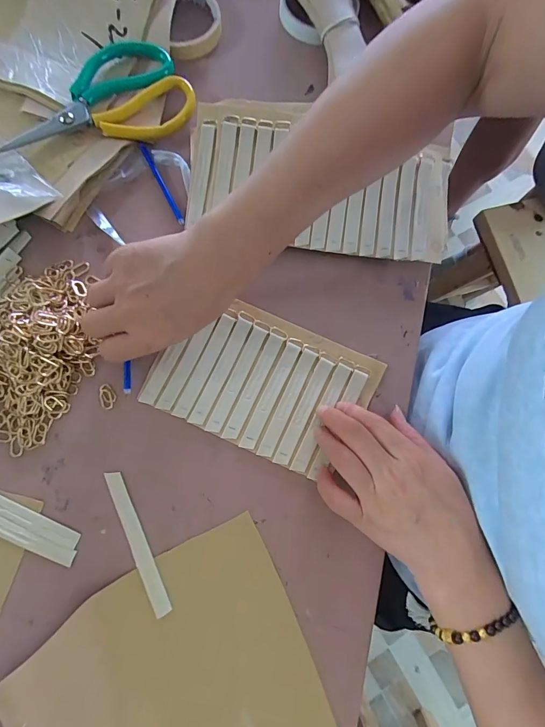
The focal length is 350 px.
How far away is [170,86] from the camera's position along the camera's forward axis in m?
0.35

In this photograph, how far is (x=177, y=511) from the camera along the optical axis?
292 mm

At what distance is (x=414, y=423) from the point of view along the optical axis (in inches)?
12.47

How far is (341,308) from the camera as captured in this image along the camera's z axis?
33.4 centimetres

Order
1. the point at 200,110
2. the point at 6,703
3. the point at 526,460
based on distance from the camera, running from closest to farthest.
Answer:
the point at 526,460 < the point at 6,703 < the point at 200,110

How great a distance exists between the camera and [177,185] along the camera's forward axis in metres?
0.34

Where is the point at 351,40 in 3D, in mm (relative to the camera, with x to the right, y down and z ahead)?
(81, -330, 361)

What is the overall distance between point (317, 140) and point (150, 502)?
0.970 ft

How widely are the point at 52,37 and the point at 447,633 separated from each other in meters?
0.62

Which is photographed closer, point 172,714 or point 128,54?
point 172,714

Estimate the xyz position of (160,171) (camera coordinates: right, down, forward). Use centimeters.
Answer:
(-11.0, -18.9, 35.0)

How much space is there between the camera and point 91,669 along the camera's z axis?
10.06 inches

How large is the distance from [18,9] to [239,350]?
44.1 centimetres

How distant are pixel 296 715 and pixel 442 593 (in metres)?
0.15

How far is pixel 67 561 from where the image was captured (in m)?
0.28

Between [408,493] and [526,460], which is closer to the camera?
[526,460]

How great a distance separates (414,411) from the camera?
1.048 feet

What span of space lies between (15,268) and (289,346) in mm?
257

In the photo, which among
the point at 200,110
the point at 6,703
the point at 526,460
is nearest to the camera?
the point at 526,460

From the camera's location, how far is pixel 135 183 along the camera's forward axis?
341 mm

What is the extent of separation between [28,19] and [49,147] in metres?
0.15

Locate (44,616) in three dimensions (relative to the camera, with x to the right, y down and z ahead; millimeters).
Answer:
(-173, 192, 269)

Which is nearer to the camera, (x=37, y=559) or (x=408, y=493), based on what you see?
(x=408, y=493)
